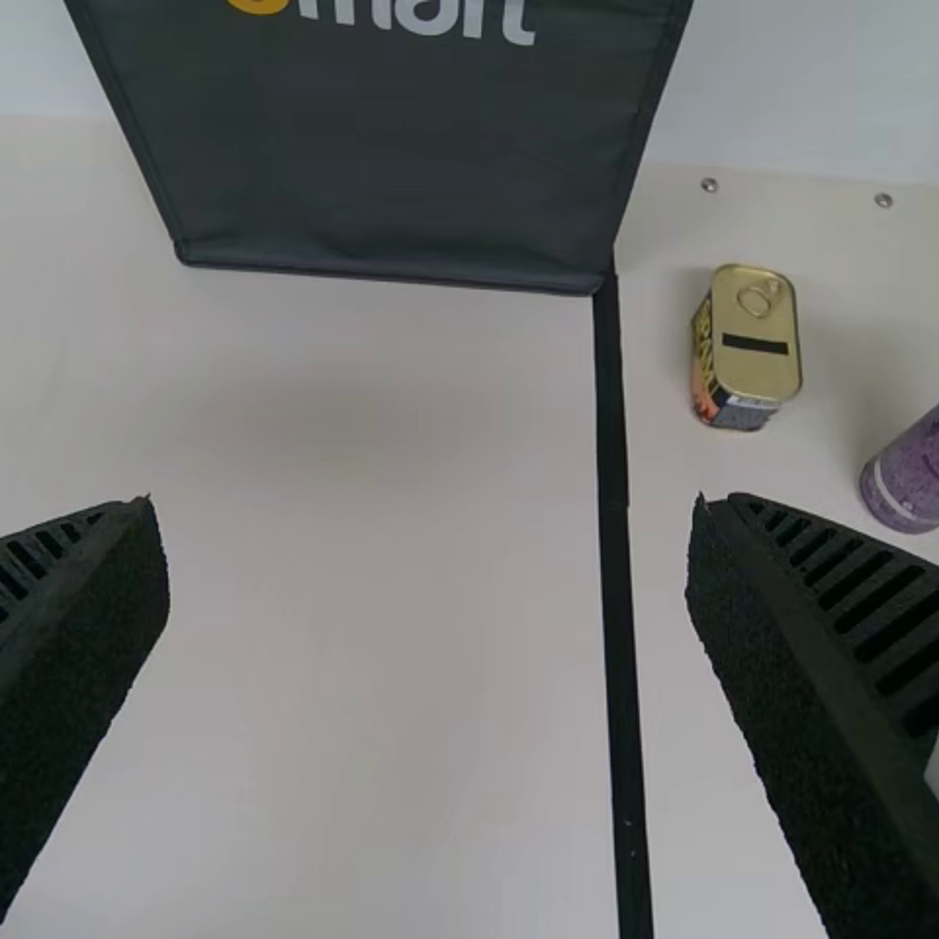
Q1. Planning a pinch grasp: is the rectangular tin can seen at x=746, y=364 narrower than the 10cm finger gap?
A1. yes

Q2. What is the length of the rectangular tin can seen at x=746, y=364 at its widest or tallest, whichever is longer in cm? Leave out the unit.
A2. 10.9

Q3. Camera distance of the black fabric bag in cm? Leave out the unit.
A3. 43.4

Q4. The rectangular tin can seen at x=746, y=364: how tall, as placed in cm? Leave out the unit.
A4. 4.7

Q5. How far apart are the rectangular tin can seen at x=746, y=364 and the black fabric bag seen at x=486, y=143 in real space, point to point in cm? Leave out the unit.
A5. 20.4

